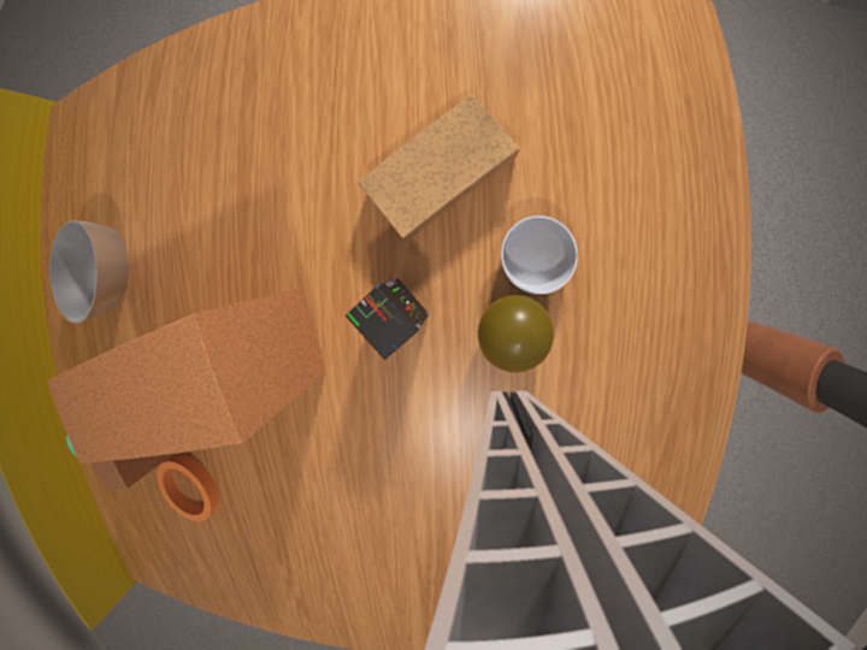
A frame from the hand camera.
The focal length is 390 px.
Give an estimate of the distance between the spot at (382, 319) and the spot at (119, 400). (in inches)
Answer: 8.9 inches
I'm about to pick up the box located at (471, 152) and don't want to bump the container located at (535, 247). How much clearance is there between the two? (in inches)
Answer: 1.9 inches
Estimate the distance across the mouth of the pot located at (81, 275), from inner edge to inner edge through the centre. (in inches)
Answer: 5.0 inches
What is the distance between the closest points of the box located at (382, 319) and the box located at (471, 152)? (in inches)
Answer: 1.5 inches
